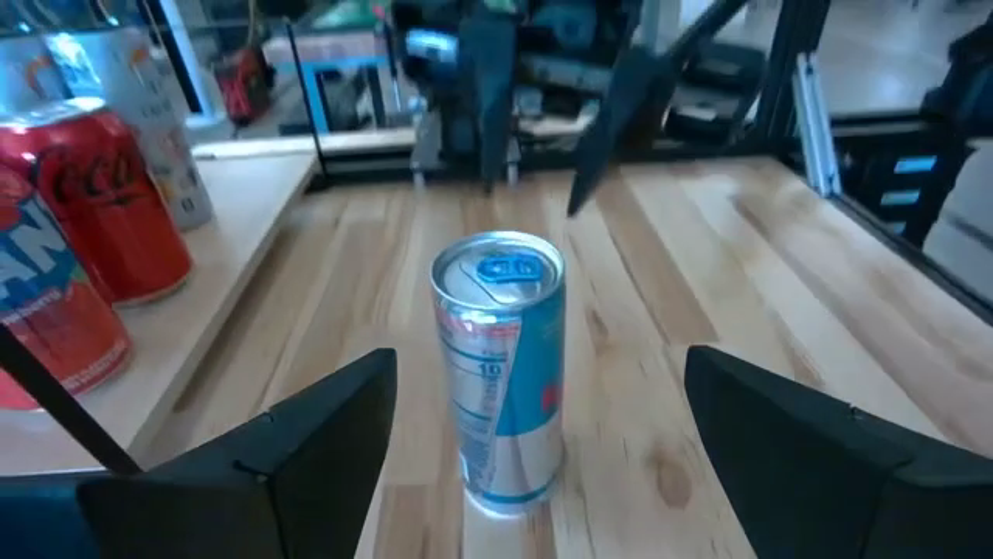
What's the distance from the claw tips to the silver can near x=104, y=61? Around 41.2 cm
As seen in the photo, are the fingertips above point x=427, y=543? Yes
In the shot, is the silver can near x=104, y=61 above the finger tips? Yes
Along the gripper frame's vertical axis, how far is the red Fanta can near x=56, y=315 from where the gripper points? 4.5 cm down
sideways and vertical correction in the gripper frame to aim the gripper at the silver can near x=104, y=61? 28.8 cm left and 8.3 cm up
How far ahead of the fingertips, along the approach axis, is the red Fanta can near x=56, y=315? Around 13.1 cm
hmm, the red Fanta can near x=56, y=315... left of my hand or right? Left
